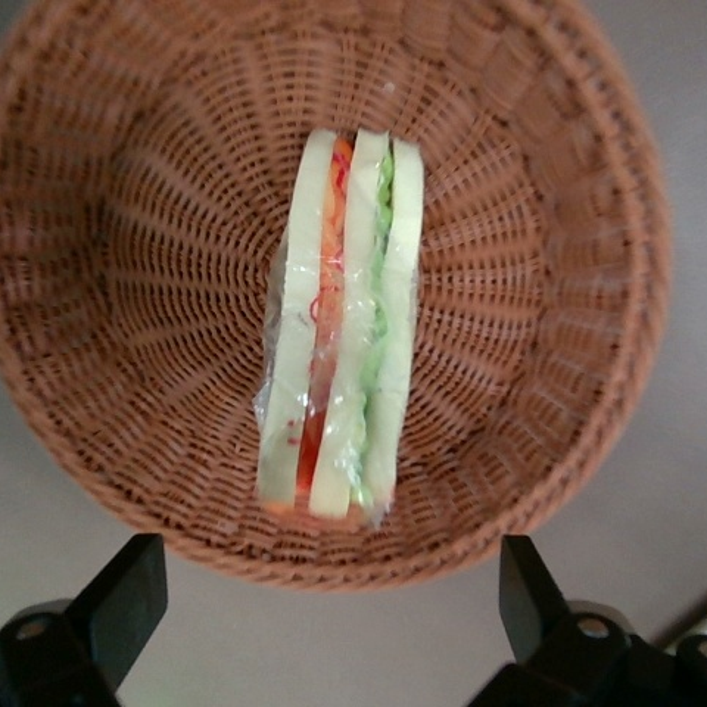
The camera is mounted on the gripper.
TCP aim correction toward the basket @ (x=112, y=295) (cm; count right and up as positive) = [-12, 6]
gripper advance to level with the sandwich @ (x=342, y=339) (cm) = 4
jaw tips to the basket @ (x=112, y=295) forward along the tool axis (cm) = 14
